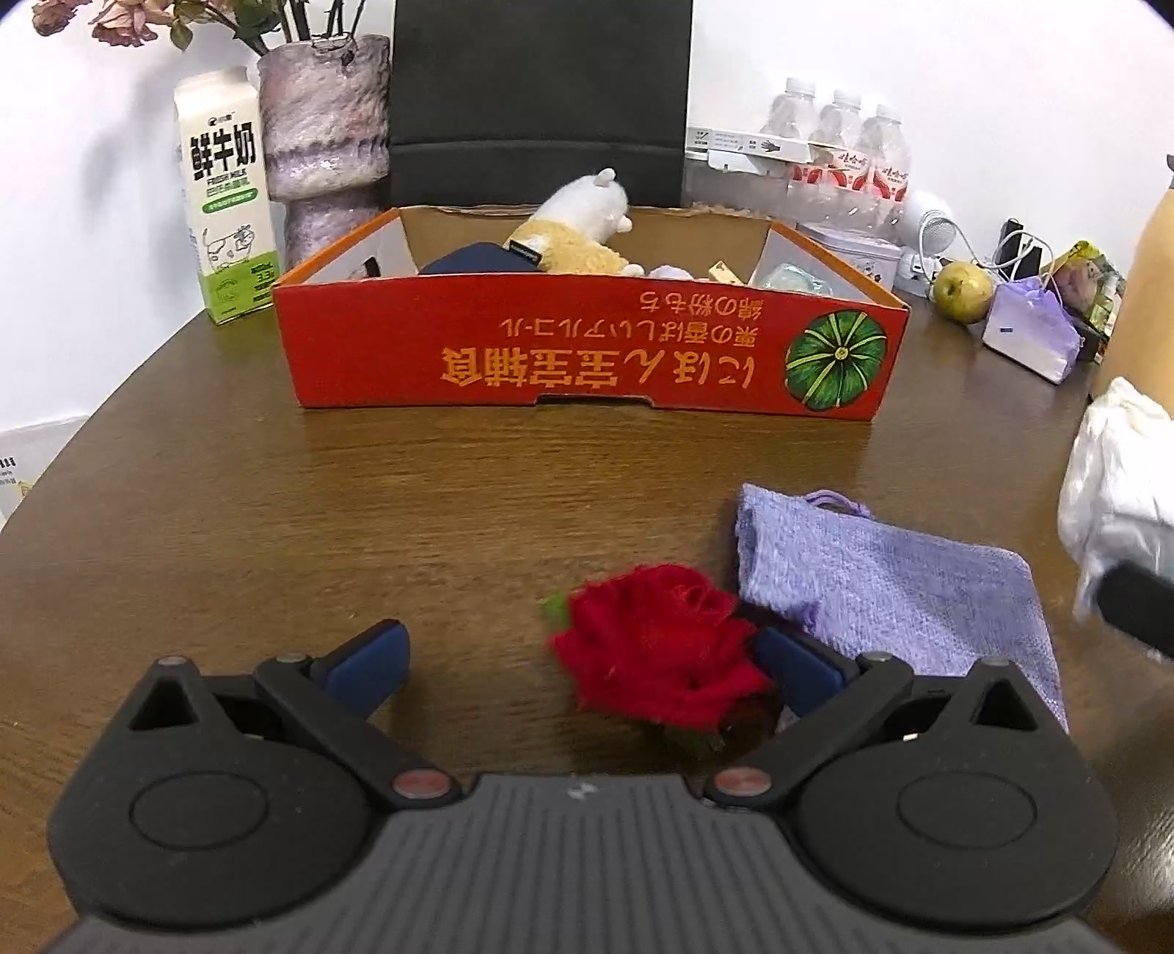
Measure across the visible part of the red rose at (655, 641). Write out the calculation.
True size ≈ 4.7 cm
Opposite edges: (571, 625), (750, 659)
Apparent size = sqrt((750 - 571)^2 + (659 - 625)^2) = 182 px
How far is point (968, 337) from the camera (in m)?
0.443
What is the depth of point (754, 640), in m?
0.132
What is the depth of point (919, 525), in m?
0.214
